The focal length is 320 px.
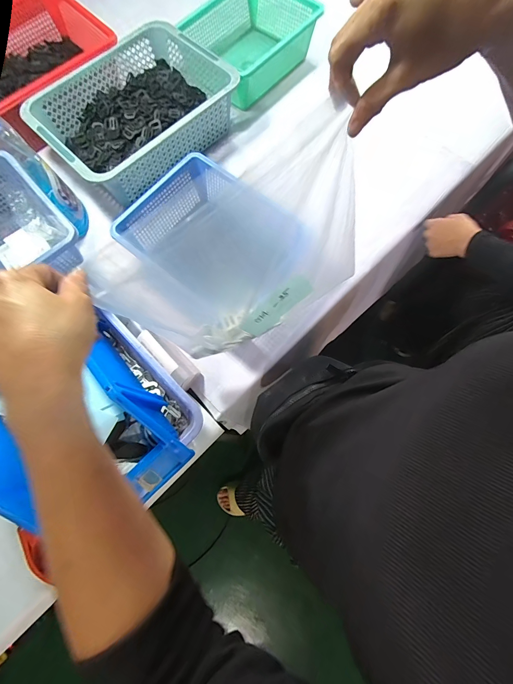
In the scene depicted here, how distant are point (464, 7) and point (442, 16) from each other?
0.012 m

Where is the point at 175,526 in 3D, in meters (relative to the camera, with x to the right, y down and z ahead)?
(-0.309, 0.707, 1.209)

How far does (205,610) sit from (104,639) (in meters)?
0.076

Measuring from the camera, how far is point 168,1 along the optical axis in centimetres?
100.9

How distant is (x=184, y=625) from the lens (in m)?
0.188

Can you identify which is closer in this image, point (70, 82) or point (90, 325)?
point (90, 325)

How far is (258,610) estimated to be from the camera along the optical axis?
1.108m

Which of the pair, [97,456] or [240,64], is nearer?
[97,456]

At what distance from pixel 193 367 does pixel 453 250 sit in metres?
0.526

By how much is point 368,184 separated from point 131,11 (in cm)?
93.4

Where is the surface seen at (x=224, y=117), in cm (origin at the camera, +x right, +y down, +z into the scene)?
(-7.4, -51.8, 72.6)

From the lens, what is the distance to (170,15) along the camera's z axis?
1.027 m

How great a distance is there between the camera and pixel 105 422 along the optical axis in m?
0.454

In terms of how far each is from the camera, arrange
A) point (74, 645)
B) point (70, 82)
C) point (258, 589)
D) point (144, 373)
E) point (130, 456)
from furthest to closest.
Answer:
point (258, 589), point (70, 82), point (144, 373), point (130, 456), point (74, 645)

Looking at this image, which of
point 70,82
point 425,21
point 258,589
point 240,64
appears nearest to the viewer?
point 425,21

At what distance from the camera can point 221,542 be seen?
1237mm

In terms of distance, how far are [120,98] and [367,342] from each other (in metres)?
1.173

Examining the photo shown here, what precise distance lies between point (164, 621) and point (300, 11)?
1167 mm

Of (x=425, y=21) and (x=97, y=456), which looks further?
(x=425, y=21)

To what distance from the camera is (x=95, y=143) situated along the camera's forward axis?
27.93 inches

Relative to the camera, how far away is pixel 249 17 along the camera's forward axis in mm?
849

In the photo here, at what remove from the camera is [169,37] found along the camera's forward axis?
0.722 meters

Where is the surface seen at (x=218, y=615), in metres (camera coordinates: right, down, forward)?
(-0.129, 0.937, 1.081)
